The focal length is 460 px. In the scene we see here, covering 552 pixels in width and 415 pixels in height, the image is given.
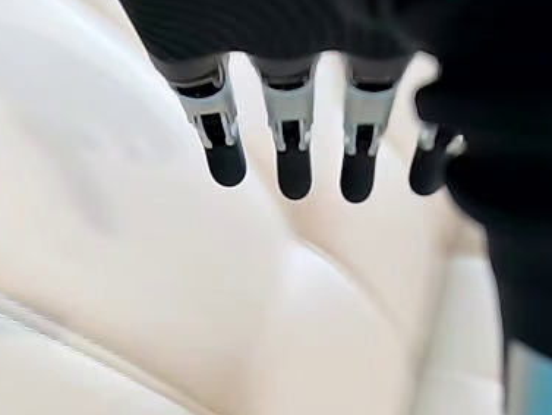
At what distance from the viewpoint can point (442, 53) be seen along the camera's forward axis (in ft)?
0.20

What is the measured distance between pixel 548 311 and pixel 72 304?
0.23 m

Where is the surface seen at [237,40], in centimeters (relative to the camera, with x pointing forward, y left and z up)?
(9.2, 0.6, 3.0)

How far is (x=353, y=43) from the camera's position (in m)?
0.09

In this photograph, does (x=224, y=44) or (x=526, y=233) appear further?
(x=224, y=44)

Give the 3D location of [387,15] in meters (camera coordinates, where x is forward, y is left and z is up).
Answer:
(0.068, -0.016, 0.027)

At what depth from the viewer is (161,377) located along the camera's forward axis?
26.3 cm

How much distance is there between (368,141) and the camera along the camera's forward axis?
0.519 ft

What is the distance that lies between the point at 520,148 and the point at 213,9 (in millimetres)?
57

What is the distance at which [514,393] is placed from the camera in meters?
0.06

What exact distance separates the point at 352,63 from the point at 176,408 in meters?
0.22

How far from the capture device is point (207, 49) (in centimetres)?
9.7

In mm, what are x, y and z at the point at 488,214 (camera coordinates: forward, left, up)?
(59, -29, -1)

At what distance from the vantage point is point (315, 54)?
3.68 inches

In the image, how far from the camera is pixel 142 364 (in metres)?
0.26

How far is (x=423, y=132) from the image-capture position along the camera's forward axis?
133mm

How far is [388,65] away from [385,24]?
0.04 metres

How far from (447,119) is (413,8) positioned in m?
0.01

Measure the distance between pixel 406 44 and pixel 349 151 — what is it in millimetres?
95
